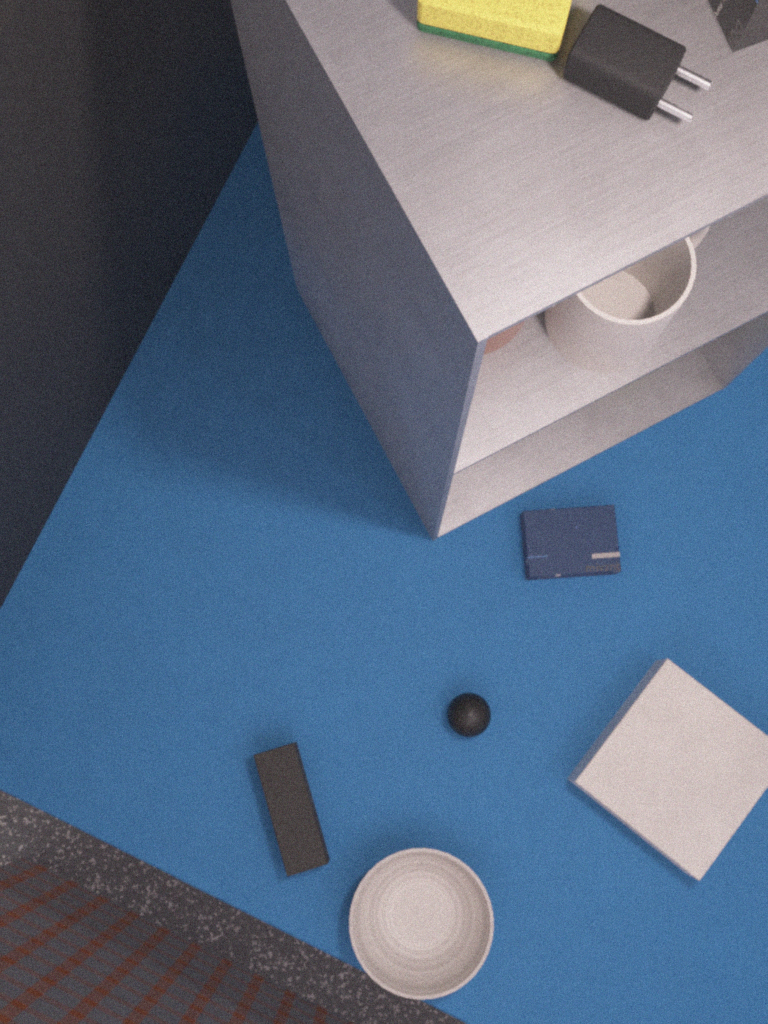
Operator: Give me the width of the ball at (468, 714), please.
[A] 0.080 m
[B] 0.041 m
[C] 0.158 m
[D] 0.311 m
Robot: [B] 0.041 m
